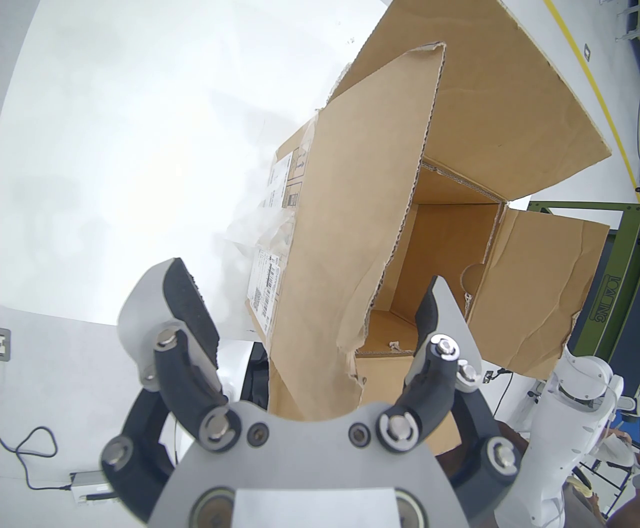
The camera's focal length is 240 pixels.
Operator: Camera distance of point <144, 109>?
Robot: ~0.279 m
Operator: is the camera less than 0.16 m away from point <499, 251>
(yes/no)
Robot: no
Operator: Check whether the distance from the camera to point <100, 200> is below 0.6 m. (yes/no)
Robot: yes
